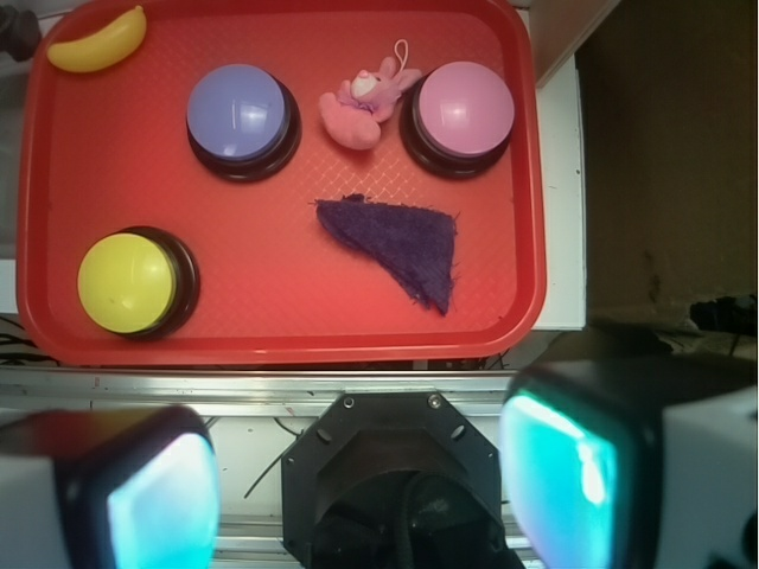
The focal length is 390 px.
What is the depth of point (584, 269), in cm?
31.3
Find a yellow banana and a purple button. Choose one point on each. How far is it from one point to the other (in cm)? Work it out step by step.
Yellow banana: at (97, 39), depth ≈ 28.8 cm
Purple button: at (241, 117), depth ≈ 27.1 cm
Gap in the image plane ≈ 15.0 cm
Depth gap = 28.8 - 27.1 = 1.7 cm
Total distance = √(gap in the image plane² + depth gap²) = √(15.0² + 1.7²) = 15.1 cm
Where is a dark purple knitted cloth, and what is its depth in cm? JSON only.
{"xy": [403, 245], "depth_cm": 29.1}
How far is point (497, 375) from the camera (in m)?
0.293
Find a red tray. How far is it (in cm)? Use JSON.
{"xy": [285, 320], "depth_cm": 30.0}
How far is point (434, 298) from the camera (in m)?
0.297
